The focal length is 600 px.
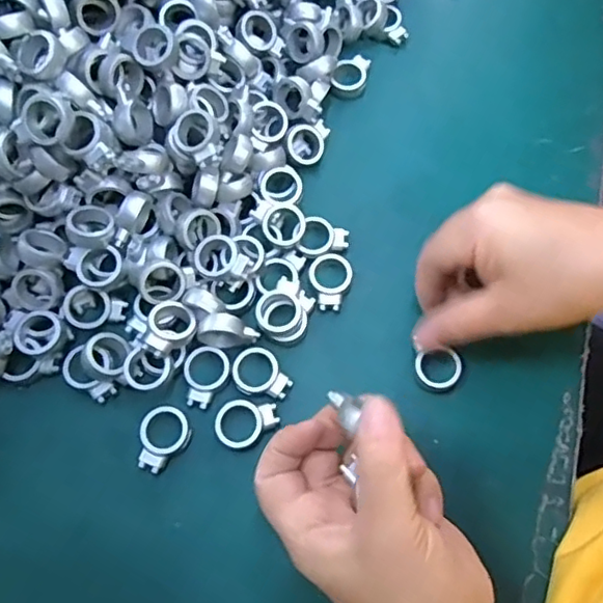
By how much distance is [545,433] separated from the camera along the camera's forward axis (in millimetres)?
330

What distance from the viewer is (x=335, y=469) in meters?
0.287

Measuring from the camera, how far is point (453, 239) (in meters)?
0.300

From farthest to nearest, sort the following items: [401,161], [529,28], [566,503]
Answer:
[529,28], [401,161], [566,503]

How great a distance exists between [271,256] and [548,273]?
16.0cm

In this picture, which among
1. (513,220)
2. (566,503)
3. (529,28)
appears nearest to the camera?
(513,220)

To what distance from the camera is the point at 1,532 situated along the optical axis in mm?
324

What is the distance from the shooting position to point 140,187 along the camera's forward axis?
34.8 cm

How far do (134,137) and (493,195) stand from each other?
20.6 centimetres

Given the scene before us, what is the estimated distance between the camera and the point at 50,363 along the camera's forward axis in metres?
0.348

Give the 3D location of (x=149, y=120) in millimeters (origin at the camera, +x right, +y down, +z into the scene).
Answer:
(-92, -110, 365)

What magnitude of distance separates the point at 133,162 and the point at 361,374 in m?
0.175

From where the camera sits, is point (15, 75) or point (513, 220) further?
point (15, 75)

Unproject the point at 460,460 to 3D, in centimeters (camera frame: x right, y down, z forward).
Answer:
(8.7, 8.7, 32.7)

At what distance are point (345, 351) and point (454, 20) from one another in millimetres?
271

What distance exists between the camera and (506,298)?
0.949 ft

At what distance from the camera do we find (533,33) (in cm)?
43.3

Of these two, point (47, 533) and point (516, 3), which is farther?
point (516, 3)

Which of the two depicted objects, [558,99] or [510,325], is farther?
[558,99]

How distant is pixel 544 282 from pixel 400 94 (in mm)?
198

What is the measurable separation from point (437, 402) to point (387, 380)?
0.100ft

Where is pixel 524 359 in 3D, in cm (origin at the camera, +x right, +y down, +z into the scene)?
(13.0, 3.4, 34.4)

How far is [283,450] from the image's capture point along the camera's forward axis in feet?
0.917
